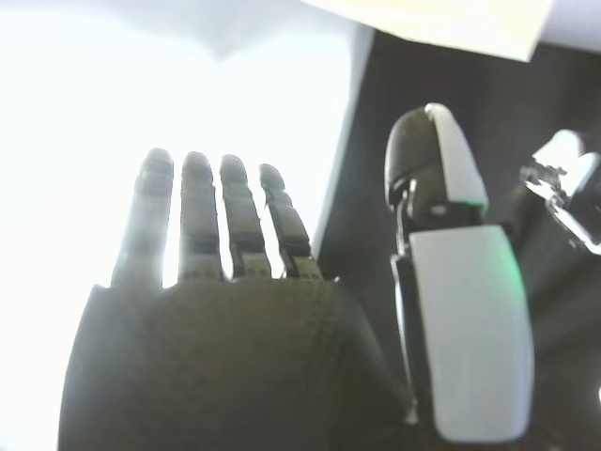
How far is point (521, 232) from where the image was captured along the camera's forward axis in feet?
2.31

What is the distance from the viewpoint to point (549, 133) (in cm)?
63.3

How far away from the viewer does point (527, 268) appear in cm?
70.9

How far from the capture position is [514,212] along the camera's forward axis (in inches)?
27.80

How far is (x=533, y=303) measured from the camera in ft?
2.34
